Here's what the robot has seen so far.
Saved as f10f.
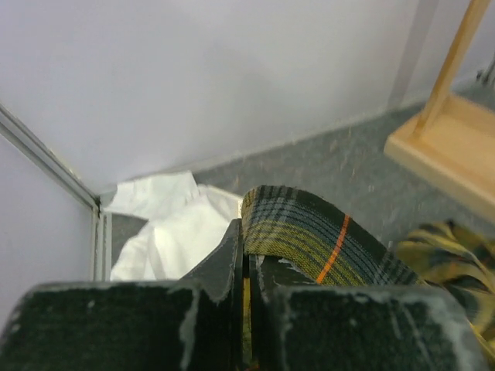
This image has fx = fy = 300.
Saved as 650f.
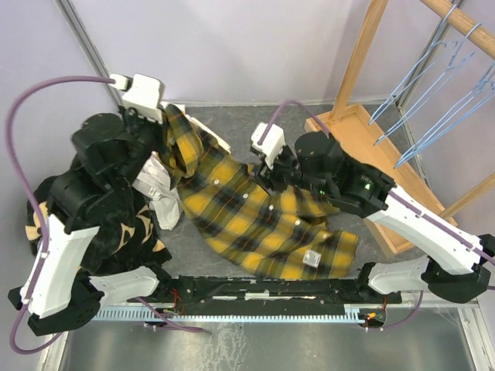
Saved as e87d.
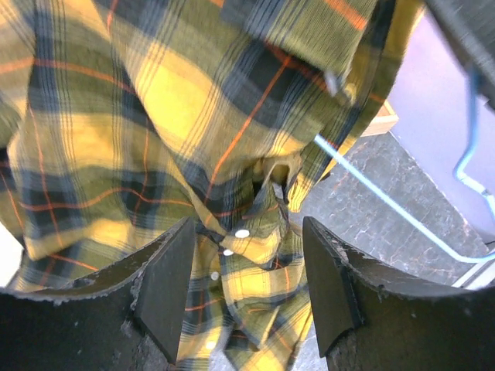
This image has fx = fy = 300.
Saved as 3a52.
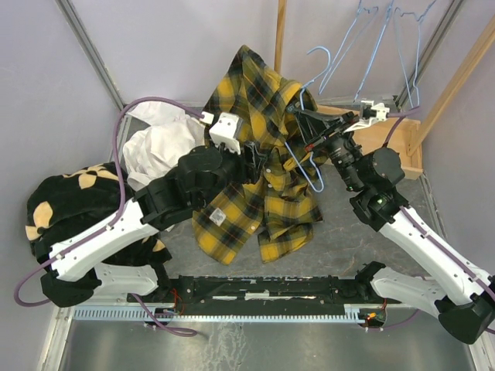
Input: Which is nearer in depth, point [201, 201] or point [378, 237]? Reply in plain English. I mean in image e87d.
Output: Point [201, 201] and point [378, 237] differ in depth, and the closer of them is point [201, 201].
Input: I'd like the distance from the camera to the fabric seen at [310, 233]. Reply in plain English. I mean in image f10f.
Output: The distance between the lens and the fabric seen at [310, 233] is 4.1in.
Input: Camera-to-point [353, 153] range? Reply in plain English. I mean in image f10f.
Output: From the look of it, point [353, 153] is 30.4in from the camera.
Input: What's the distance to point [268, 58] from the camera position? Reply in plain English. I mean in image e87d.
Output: The z-distance from the camera to point [268, 58] is 6.1in.
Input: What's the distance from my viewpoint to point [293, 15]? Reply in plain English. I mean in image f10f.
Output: Along the camera's viewing axis, point [293, 15] is 22.5in out.
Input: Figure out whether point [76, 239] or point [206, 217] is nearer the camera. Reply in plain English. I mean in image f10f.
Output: Between point [206, 217] and point [76, 239], the one more in the foreground is point [206, 217].
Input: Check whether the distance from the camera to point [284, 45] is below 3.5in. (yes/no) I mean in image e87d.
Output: no
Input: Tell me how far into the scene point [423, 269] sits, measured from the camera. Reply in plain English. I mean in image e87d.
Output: Relative to the camera, point [423, 269] sits at a depth of 22.7in.
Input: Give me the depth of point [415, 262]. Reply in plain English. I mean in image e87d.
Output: Point [415, 262] lies at roughly 22.9in from the camera.
